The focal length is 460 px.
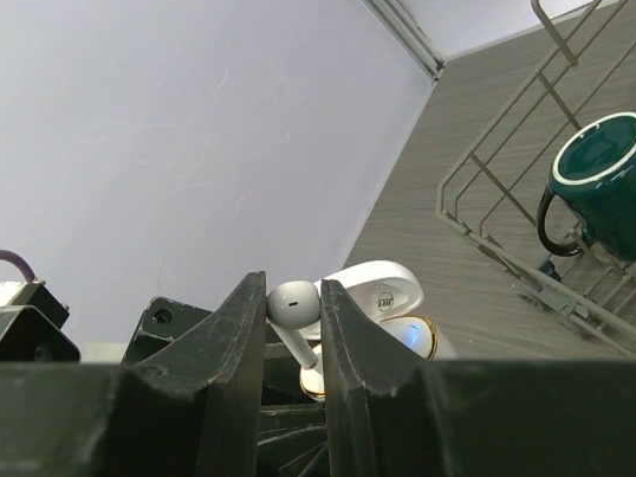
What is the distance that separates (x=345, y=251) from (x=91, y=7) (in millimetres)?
503

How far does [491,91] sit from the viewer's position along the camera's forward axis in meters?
0.687

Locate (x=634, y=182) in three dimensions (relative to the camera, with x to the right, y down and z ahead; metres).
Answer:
(0.215, -0.038, 0.319)

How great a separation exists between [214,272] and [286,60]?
35.3 cm

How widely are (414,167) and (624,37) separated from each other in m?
0.301

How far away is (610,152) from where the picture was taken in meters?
0.335

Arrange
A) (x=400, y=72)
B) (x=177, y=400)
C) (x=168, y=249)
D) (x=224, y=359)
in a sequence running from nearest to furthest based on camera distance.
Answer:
(x=177, y=400) → (x=224, y=359) → (x=168, y=249) → (x=400, y=72)

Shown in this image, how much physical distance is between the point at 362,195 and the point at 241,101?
0.265 metres

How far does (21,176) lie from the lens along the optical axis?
547mm

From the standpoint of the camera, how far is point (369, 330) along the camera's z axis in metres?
0.100

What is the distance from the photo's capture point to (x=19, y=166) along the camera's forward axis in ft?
1.789

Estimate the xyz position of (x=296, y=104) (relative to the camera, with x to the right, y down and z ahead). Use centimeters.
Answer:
(-3.6, -21.6, 74.7)

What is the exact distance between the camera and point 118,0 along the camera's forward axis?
600 millimetres

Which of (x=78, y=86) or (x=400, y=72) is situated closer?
(x=78, y=86)

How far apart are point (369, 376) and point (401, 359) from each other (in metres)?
0.013

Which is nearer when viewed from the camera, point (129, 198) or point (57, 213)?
point (57, 213)

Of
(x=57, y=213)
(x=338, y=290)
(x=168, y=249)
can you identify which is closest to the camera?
(x=338, y=290)

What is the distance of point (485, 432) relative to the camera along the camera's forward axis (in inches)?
1.26

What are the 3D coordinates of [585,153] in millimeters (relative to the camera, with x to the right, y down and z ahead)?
(203, -65, 355)

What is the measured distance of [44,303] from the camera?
19.2 cm

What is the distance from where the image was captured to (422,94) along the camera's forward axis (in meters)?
0.891

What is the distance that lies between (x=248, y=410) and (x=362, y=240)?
61.8 cm

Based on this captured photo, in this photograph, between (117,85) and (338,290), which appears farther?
(117,85)
